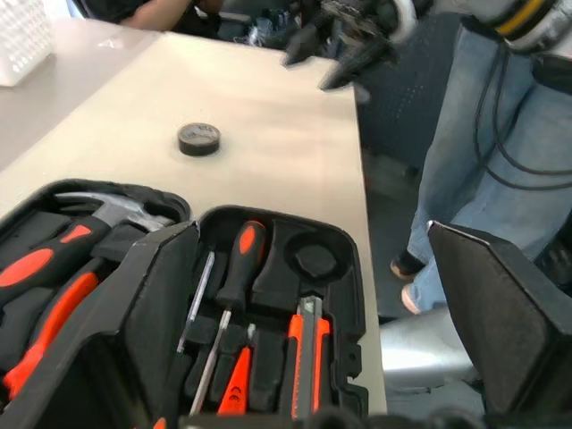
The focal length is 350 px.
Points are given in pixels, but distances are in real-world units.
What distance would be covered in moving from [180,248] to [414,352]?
17.30 inches

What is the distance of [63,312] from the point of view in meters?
0.230

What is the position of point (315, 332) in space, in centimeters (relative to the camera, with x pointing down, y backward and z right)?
(8.1, -24.7, 2.0)

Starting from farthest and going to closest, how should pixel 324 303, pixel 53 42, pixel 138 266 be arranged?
pixel 53 42 → pixel 324 303 → pixel 138 266

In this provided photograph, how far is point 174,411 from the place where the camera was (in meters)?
0.201

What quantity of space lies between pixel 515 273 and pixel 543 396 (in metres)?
0.022

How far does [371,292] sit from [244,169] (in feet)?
0.668

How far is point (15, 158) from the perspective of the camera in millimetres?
372

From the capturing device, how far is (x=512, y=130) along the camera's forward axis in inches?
28.56

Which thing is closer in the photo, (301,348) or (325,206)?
(301,348)

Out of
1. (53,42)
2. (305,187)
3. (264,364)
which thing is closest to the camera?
(264,364)

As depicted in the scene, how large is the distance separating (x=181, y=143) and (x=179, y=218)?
14.2cm

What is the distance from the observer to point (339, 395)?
21.7 centimetres

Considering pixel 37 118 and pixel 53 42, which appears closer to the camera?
pixel 37 118

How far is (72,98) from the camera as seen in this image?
1.568 ft

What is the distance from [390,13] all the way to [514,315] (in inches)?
13.62

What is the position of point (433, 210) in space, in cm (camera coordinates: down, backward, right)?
(-1.8, -106.4, 44.2)

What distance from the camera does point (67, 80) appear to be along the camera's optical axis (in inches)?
20.29

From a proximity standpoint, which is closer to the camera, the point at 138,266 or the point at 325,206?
the point at 138,266

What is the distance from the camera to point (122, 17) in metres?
0.893

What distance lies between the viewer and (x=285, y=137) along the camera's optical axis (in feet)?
1.568

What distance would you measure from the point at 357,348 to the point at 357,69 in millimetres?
282

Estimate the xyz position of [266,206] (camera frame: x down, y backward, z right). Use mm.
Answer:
(-10, -371, -20)
